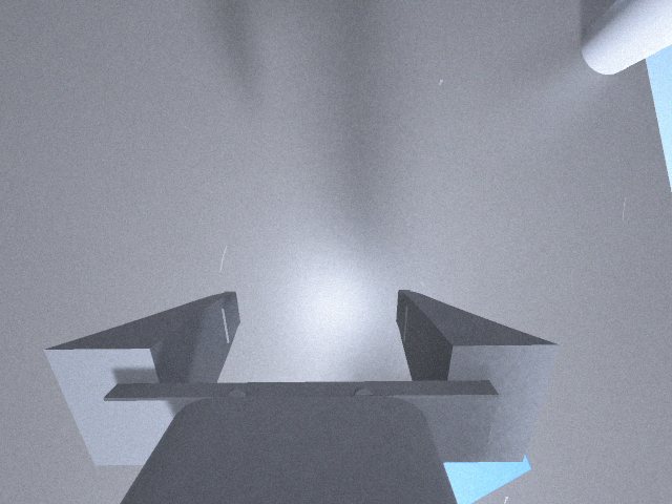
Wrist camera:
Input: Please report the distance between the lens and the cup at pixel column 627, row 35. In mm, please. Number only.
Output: 236
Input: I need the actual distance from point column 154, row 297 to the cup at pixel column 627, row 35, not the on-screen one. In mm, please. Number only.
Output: 469
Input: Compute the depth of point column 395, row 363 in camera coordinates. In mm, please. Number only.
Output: 238
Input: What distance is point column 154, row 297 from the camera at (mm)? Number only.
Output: 224
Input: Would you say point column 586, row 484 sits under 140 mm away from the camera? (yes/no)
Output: No.
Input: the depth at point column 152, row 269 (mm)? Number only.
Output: 226
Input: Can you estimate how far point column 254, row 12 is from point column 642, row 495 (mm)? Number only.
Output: 577
